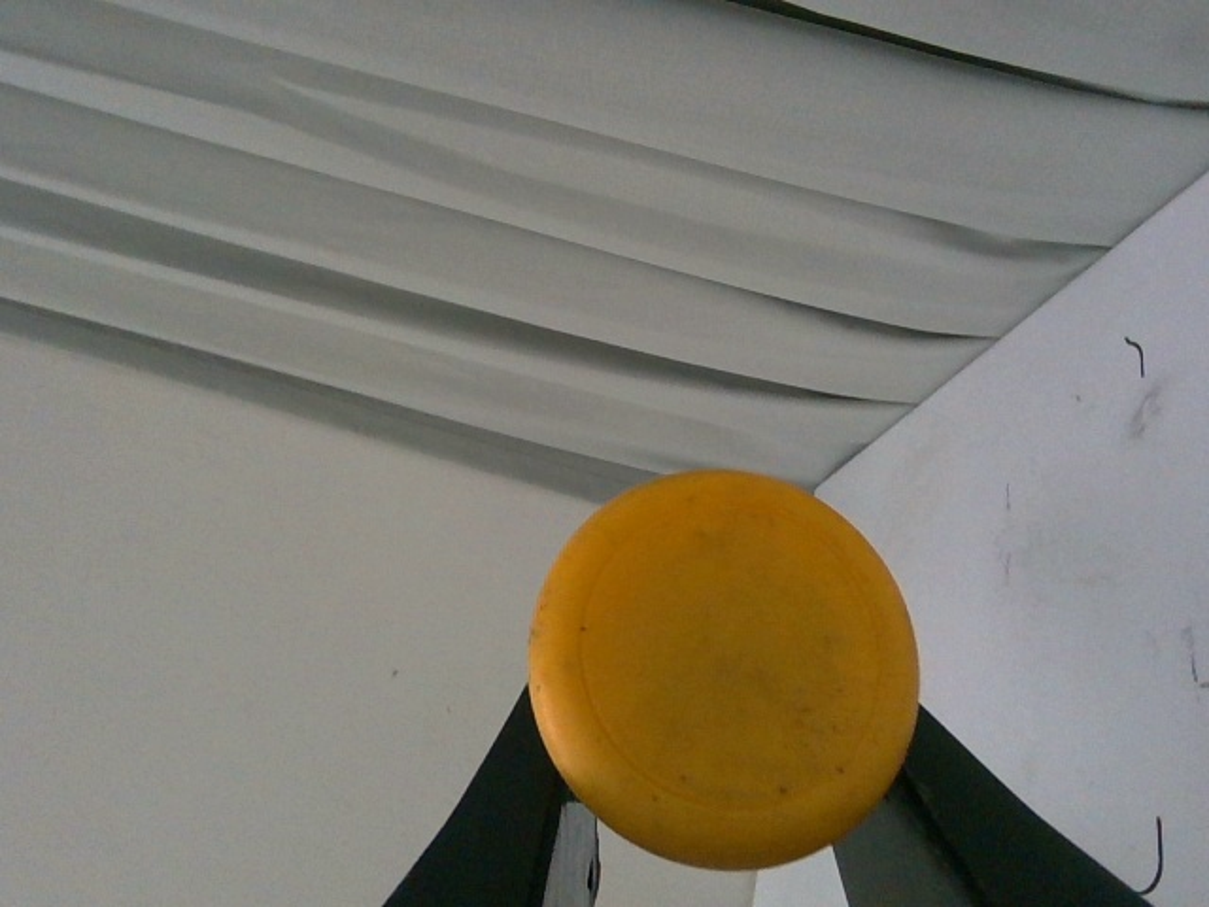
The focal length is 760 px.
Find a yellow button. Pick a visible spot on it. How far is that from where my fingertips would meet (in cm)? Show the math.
Where the fingertips would meet: pixel (665, 631), depth ≈ 10.0 cm
Yellow button: pixel (724, 666), depth ≈ 6.8 cm
Forward = object depth - fingertip depth = 6.8 - 10.0 = -3.2 cm
Right of the fingertips ≈ 0.3 cm
Down from the fingertips ≈ -0.4 cm
Straight-line distance = √(forward² + right² + down²) = √((-3.2)² + 0.3² + (-0.4)²) = 3.2 cm
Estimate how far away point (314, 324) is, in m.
0.73
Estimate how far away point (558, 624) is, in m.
0.07
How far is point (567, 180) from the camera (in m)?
0.48
